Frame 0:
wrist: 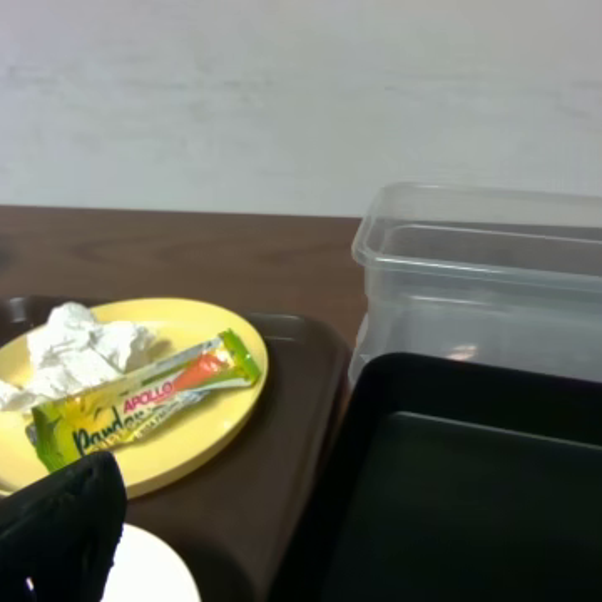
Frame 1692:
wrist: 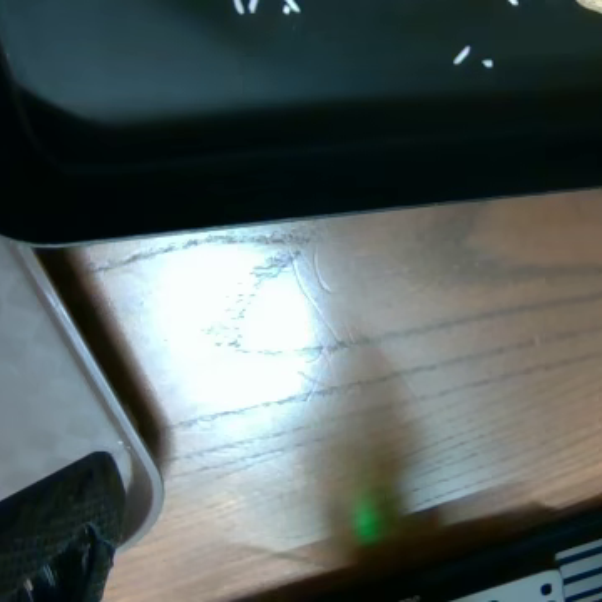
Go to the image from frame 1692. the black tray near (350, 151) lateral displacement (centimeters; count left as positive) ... 1.1
